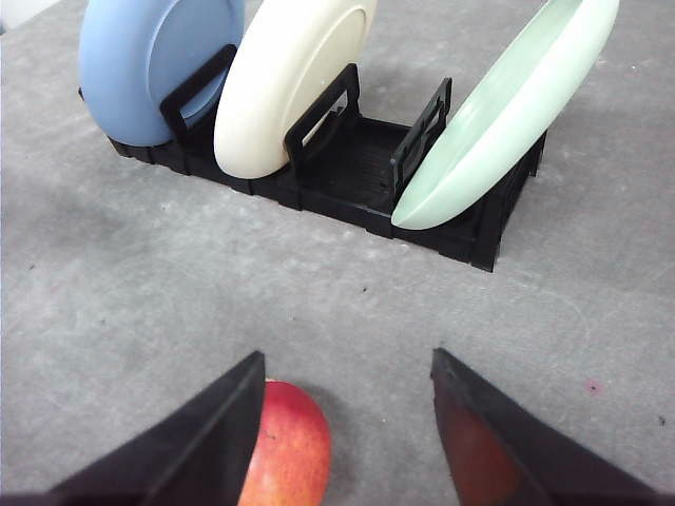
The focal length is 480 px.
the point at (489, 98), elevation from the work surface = 7.3 cm
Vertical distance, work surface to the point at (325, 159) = 2.0 cm
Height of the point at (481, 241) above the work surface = 2.5 cm
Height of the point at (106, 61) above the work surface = 14.7 cm
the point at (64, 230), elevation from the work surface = 0.0 cm
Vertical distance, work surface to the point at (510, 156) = 11.0 cm
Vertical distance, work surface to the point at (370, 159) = 1.7 cm
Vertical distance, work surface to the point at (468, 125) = 6.4 cm
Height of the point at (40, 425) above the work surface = 0.0 cm
